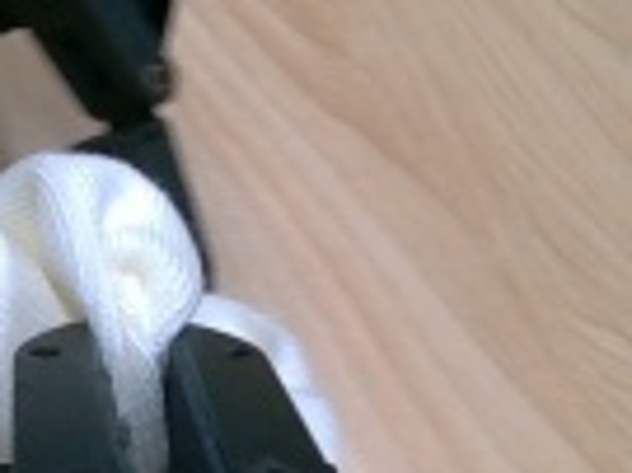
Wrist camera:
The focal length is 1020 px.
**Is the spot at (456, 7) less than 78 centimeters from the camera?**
yes

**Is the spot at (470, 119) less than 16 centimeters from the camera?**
no

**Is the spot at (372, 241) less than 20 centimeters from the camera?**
no

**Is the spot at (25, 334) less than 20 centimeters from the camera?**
yes

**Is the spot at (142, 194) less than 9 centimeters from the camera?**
no

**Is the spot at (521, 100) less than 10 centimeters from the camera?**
no

